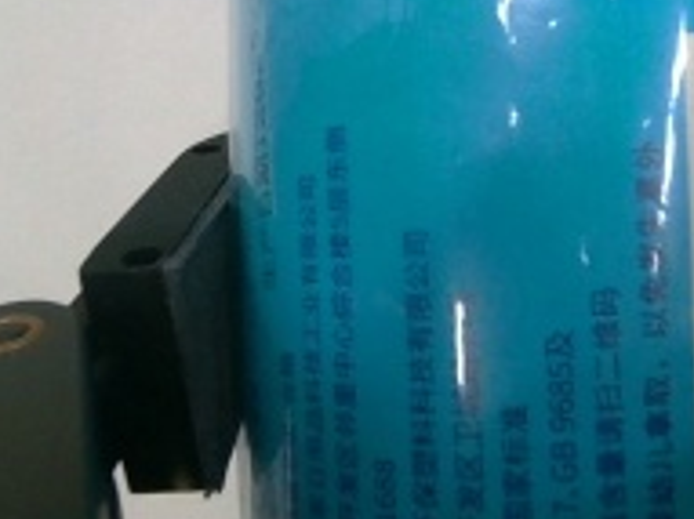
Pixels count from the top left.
I'd like the distance from the camera to the spot at pixel 99,16.
1. 24.1 centimeters
2. 16.7 centimeters
3. 11.6 centimeters
1
Looking at this photo, what's the depth of the spot at pixel 74,248?
1. 173.4 centimeters
2. 45.5 centimeters
3. 23.3 centimeters
4. 88.8 centimeters
3
The spot at pixel 158,375 is how far from the spot at pixel 49,165?
1. 17.2 centimeters
2. 27.6 centimeters
3. 71.1 centimeters
4. 44.3 centimeters
1
Between the spot at pixel 30,161 and the spot at pixel 74,248, what's the distance?
1. 4.4 centimeters
2. 2.8 centimeters
2
